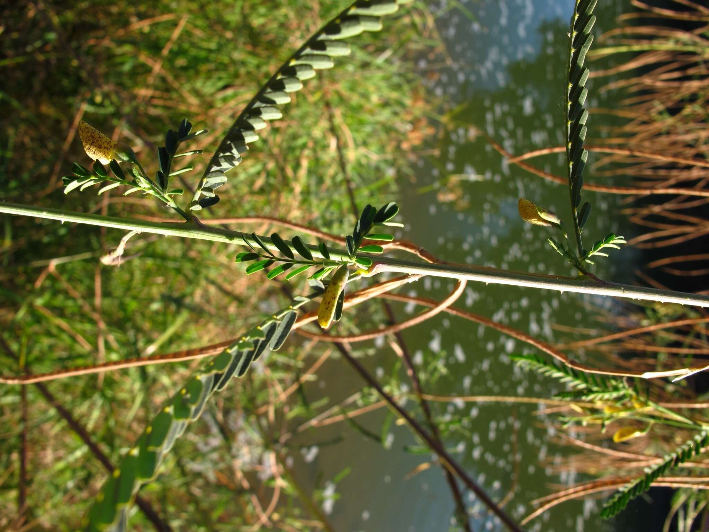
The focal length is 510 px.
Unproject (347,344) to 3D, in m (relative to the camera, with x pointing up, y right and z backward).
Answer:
(-0.15, -0.01, -0.97)

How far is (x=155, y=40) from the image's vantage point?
0.82 meters

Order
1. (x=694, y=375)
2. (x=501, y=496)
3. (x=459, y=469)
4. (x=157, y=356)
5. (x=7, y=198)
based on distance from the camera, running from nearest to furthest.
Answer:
1. (x=157, y=356)
2. (x=459, y=469)
3. (x=7, y=198)
4. (x=694, y=375)
5. (x=501, y=496)

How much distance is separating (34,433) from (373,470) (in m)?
0.83

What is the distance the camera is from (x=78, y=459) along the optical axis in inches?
34.6

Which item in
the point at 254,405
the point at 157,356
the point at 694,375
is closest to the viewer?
the point at 157,356

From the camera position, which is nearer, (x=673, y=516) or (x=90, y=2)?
(x=90, y=2)

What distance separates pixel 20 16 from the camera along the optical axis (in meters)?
0.72

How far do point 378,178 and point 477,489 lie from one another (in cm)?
103

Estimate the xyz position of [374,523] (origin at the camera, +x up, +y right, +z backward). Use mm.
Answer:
(-686, 52, -1363)

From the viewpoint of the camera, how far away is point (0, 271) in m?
0.71

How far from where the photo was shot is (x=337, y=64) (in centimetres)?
95

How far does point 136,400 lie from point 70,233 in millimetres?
275

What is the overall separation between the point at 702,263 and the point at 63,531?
4.68ft

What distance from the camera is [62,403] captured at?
77cm

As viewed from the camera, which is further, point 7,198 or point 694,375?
point 694,375

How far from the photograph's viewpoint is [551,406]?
1.45 metres

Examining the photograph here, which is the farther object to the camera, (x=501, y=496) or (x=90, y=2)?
(x=501, y=496)

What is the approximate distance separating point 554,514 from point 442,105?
116 centimetres

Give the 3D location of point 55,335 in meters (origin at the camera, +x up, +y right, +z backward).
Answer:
(-0.10, -0.45, -0.78)

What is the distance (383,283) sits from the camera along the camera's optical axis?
211 millimetres

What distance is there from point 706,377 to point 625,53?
1021 mm

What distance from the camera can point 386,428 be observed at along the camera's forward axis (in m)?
0.68
